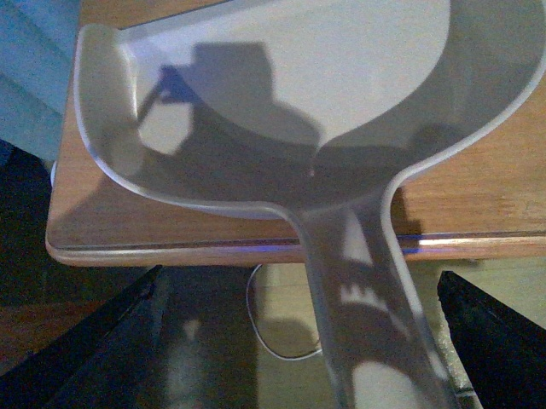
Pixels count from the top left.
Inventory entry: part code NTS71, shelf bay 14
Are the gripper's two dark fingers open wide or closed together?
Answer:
Open wide
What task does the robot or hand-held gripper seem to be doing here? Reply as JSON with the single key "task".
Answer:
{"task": "reaching for the handle of a dustpan"}
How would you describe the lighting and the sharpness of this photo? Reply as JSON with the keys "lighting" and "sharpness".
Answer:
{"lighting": "dim, with strong shadows", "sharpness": "slightly soft"}
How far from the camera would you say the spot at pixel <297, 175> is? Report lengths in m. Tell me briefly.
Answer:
Somewhere near 0.187 m.
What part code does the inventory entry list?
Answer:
NTS71
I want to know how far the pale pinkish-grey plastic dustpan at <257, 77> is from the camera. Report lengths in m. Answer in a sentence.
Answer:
The camera is 0.206 m from the pale pinkish-grey plastic dustpan at <257, 77>.
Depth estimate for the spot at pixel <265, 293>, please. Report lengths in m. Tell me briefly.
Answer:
Maybe 0.689 m.
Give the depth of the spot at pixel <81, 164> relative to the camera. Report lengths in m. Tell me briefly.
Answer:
Maybe 0.208 m.
